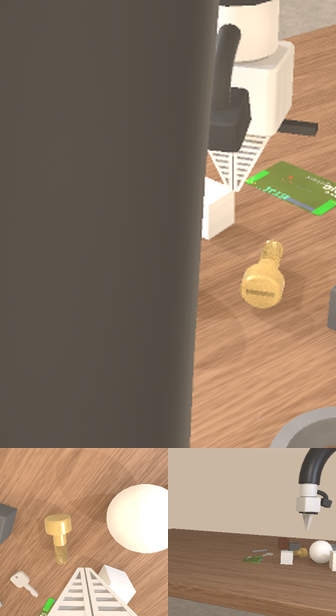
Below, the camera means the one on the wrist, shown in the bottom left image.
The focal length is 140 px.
wrist-cam fingertip alignment to the key at pixel (23, 581) (centimeters): left 7.5, down 9.5
TCP delta to the ball at pixel (146, 518) (centimeters): right 5.0, up 2.4, forward 3.1
Gripper-view vertical move to the block at pixel (117, 582): down
the block at pixel (117, 582) forward distance from tips along the approach axis (centimeters): 6.3
the block at pixel (117, 582) L/R of the fingertips: right
the bolt at pixel (58, 529) L/R of the fingertips: left
